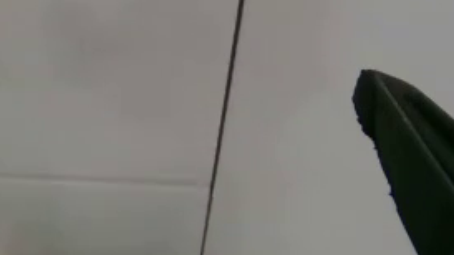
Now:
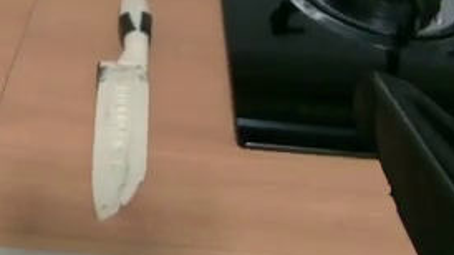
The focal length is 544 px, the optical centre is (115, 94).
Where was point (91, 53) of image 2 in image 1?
out of view
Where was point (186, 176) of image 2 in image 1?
out of view
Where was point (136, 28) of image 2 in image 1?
out of view
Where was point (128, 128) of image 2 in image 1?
out of view
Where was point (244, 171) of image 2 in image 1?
out of view
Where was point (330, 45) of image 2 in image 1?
out of view
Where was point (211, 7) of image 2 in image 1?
out of view
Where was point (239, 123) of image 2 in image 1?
out of view
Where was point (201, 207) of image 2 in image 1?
out of view
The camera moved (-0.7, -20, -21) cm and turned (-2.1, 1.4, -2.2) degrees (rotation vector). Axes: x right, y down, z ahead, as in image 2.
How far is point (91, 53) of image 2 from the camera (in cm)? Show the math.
Match in image 1: out of view, so can't triangulate
Estimated depth ≈ 48.0 cm
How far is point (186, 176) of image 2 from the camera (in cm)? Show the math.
Match in image 1: out of view, so can't triangulate
Estimated depth ≈ 39.3 cm
